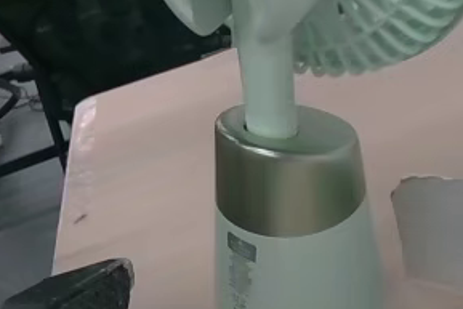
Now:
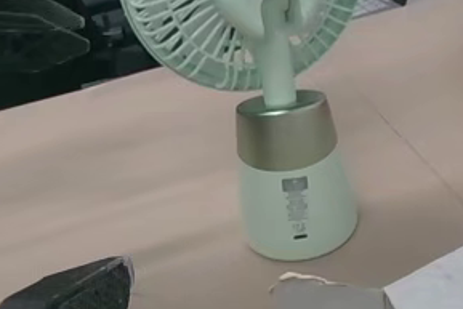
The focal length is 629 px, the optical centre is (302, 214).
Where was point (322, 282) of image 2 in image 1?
[440, 179]
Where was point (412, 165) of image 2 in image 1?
out of view
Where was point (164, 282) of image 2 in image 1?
hidden
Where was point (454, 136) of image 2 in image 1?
out of view
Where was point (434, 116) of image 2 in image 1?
out of view
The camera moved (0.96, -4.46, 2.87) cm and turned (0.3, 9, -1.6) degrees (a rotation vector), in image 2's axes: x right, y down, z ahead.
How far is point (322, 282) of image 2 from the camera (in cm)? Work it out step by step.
Match in image 1: (440, 179)
Lens distortion: small
Corrected for the turn = (440, 179) rotated by (-0.3, -9, 1.6) degrees = (340, 185)
Disparity in y = 185 - 282 = -97 px
Pixels from centre = 185 - 214 = -29 px
Depth = (focal length × move down - pixels from centre × move ahead) / disparity = (629 × (-4.46) - (-29) × 2.87) / (-97) = (-2805.34 - (-83.23)) / (-97) = -2722.11 / (-97) = 28.1 cm
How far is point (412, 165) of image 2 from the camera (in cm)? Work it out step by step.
Match in image 1: out of view, so can't triangulate
Estimated depth ≈ 47.4 cm
